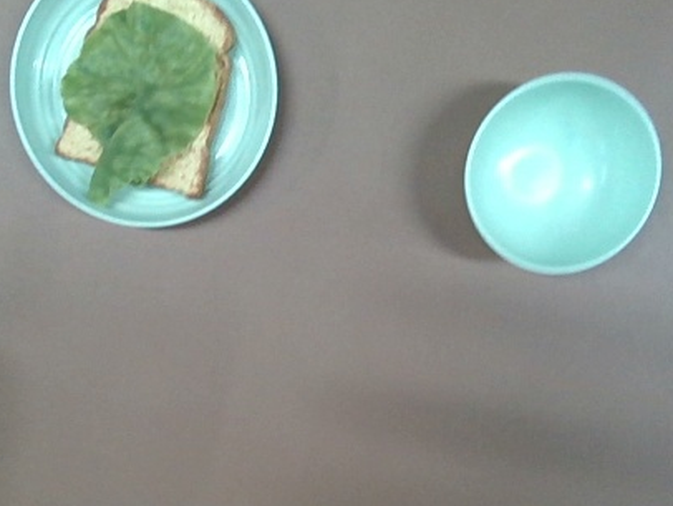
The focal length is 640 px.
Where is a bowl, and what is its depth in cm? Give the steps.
Location: (564, 163)
Opposite edges: (563, 73), (563, 272)
Apparent size = 272 - 73 = 199 px
Real size ≈ 13.7 cm
Distance = focal length * real size / apparent size = 640 * 13.7 / 199 = 44.1 cm
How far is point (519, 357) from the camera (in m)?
0.53
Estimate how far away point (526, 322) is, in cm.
51.9
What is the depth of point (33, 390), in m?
0.55
